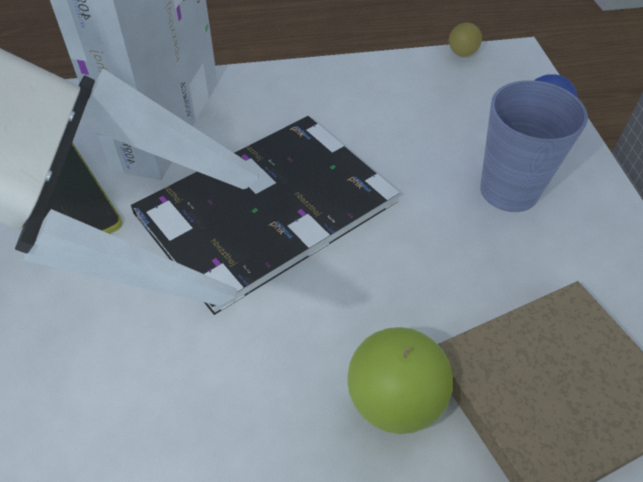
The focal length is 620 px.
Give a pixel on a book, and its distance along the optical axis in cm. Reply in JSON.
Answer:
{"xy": [267, 214], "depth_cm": 58.8}

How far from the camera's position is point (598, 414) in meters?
0.46

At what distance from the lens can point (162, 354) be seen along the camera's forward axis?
508 mm

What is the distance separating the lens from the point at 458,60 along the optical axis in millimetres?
771

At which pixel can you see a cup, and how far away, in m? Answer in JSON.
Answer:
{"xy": [523, 156], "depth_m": 0.545}

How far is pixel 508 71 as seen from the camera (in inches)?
29.81

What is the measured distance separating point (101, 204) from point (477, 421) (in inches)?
15.63

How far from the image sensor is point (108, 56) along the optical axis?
1.714ft

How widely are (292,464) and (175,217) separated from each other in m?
0.26

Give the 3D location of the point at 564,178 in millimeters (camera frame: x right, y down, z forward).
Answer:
(251, -65, 644)

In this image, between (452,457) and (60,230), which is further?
(452,457)

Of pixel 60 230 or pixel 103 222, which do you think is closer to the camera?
pixel 60 230

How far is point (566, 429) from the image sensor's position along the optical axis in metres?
0.45

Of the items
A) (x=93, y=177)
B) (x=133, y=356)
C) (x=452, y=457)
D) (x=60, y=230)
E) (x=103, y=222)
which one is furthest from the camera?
(x=93, y=177)

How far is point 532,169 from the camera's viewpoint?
55.6 centimetres

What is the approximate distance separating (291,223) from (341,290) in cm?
8.2

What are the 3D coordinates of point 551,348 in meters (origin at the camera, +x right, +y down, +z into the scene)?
(0.183, 0.085, 0.492)

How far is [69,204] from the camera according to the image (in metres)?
0.60

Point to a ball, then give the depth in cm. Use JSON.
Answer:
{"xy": [465, 39], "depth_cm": 74.5}

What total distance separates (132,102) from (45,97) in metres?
0.04
